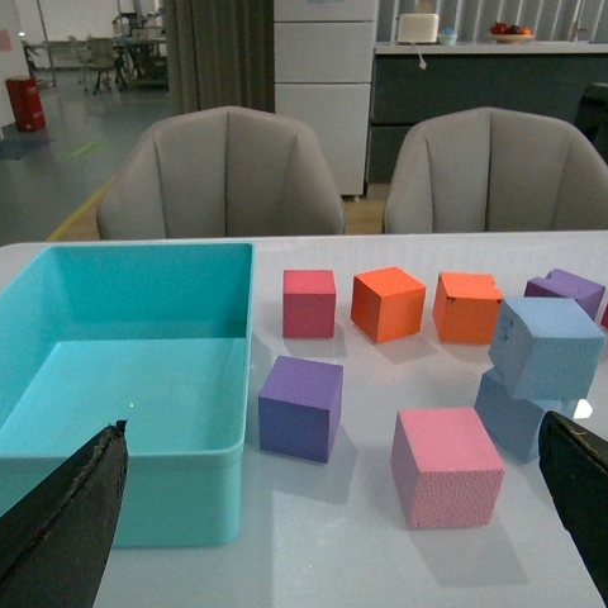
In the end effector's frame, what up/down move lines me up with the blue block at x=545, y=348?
Shift 13.8 cm down.

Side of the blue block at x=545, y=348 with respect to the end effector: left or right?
For the blue block at x=545, y=348, it's right.

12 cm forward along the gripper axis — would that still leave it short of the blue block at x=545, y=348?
Yes.

